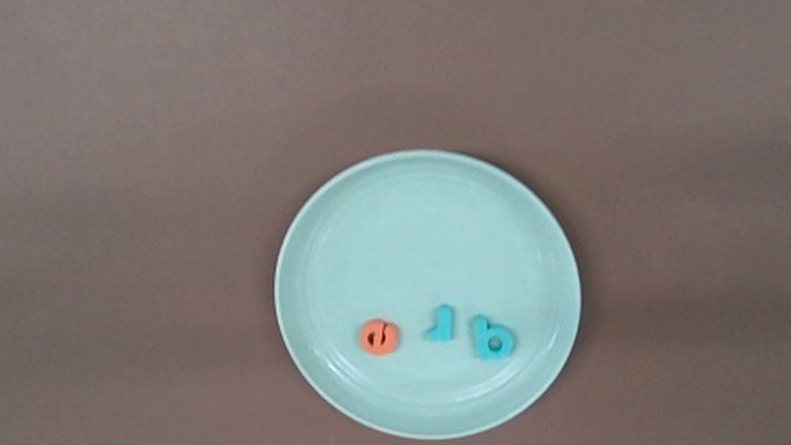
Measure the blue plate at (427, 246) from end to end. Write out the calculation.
True span ≈ 19.8 cm
Opposite edges: (275, 295), (580, 295)
Span in pixels = 580 - 275 = 305 px
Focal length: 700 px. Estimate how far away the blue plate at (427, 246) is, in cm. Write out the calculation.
Depth = focal length · true span / span in pixels = 700 · 19.8 / 305 = 45.4 cm
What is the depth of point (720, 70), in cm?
39.7
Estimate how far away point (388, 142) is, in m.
0.438
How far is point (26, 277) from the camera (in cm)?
51.0
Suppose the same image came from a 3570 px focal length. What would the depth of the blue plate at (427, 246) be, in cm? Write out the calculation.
Depth = focal length · true span / span in pixels = 3570 · 19.8 / 305 = 231.8 cm
